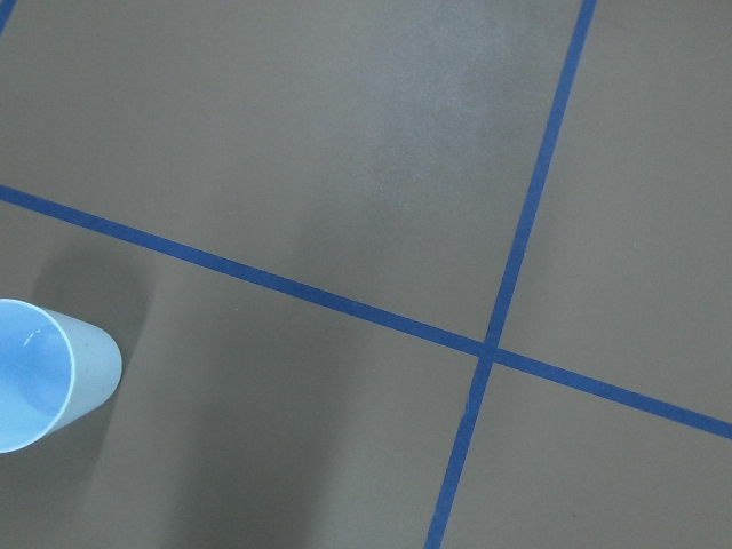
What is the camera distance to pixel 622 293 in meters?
0.369

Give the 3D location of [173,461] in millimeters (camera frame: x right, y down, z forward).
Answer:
(-125, 123, 342)

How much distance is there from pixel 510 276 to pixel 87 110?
0.319 m

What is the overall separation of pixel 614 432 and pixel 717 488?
0.259 ft

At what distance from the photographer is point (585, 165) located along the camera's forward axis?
0.380 m

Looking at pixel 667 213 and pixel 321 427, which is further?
pixel 667 213

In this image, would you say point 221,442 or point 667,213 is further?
point 667,213

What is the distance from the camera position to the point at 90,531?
0.335 metres

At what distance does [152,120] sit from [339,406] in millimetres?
238

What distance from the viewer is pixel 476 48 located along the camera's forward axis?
389 millimetres

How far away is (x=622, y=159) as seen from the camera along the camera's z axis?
0.382m

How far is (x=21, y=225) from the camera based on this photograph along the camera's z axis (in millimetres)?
358

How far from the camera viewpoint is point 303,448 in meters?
0.347

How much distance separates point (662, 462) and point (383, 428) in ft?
0.624

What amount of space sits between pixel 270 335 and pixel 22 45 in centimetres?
27.5

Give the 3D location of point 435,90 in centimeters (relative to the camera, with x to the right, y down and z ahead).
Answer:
(5.0, -13.2, 38.3)

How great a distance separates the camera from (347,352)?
356 millimetres

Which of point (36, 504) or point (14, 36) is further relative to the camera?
point (14, 36)

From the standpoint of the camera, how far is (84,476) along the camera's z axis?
0.339 meters

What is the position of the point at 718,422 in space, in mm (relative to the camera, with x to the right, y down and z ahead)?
(242, 103, 360)

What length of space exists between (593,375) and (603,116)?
0.188m
